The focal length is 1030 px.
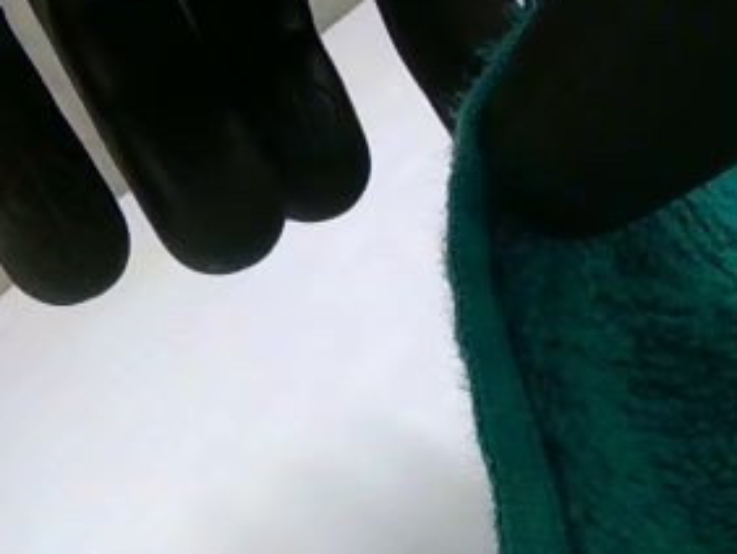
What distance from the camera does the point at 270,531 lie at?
0.29 metres

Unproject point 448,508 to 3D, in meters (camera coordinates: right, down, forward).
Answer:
(0.020, 0.060, 0.265)

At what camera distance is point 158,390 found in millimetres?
409

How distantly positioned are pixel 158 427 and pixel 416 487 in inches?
5.54

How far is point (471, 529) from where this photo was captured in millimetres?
255

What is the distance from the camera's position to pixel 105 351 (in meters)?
0.47

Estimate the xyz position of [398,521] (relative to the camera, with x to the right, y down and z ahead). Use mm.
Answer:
(8, 64, 270)

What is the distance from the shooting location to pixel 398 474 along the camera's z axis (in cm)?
28.5

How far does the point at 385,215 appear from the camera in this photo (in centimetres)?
42.5

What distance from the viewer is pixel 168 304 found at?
0.48 metres

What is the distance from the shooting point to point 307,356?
1.194 ft

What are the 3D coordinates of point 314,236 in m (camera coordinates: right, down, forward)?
(-0.024, -0.018, 0.447)

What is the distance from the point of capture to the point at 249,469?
32.6cm
